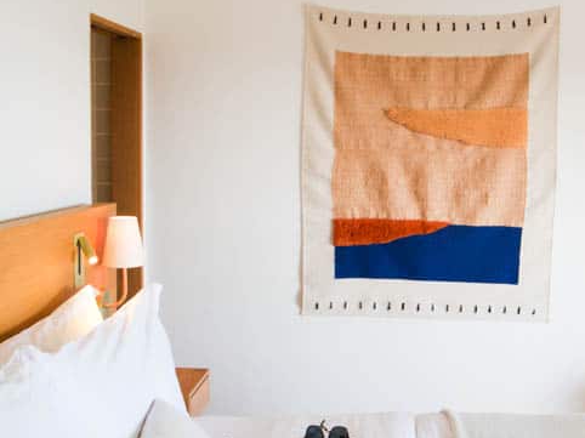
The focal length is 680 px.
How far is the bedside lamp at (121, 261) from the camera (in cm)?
246.5
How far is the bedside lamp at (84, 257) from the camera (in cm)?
234.6
